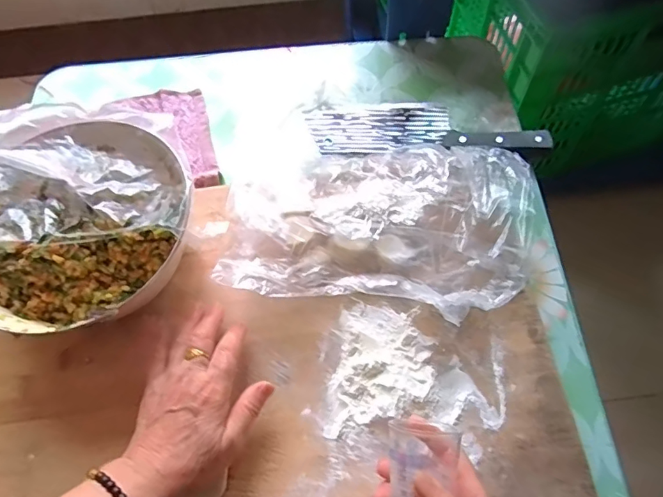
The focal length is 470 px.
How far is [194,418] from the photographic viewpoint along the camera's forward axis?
35.3 cm

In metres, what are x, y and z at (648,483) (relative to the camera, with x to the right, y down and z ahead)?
(0.679, 0.503, 1.002)

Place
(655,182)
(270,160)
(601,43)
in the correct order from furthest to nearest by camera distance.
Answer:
(655,182) > (601,43) > (270,160)

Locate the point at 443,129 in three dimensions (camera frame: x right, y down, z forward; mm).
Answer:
(128, -135, 536)

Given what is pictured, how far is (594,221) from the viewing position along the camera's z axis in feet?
4.020

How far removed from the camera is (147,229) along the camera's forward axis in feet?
1.315

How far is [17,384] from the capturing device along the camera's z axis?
1.420ft

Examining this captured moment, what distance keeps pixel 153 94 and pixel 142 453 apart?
43.3cm

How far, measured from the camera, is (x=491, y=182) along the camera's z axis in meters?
0.460

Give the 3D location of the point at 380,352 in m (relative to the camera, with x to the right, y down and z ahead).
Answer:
(0.043, 0.091, 0.412)

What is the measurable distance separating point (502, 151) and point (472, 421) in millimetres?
271

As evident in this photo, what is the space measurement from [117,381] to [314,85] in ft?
1.280

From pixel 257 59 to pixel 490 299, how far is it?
16.48 inches

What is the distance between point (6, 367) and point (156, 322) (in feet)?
0.489

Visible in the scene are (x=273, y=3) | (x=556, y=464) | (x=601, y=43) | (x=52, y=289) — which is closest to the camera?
(x=556, y=464)

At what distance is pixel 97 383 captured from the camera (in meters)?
0.427

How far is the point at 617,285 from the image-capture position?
1.193 m

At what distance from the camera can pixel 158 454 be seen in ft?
1.115

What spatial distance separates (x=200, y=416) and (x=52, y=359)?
18.0 cm

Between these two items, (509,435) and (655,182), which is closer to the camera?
(509,435)

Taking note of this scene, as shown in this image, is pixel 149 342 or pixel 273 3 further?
pixel 273 3

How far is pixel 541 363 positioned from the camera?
0.410 metres

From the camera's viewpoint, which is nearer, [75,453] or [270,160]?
[75,453]
